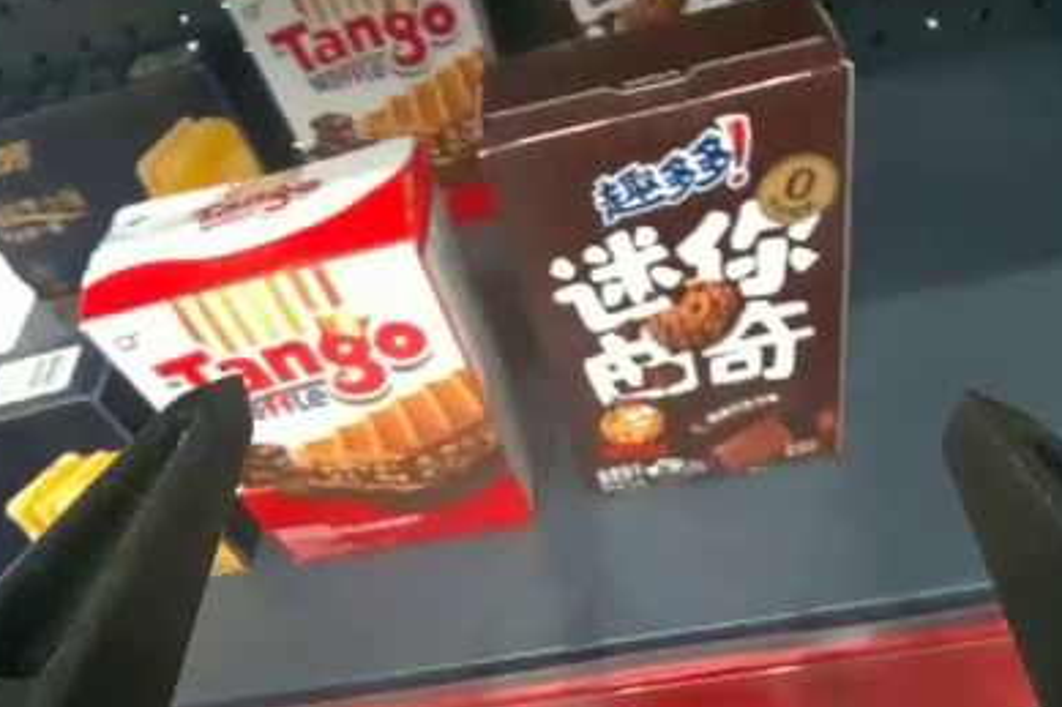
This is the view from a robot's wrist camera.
Which half of the photo could be discarded by mistake without losing the wafer box at column 282, row 279, right or left?

Right.

If the robot shifts sideways to the camera's right, does it go away from or toward the wafer box at column 282, row 279?

Away from.

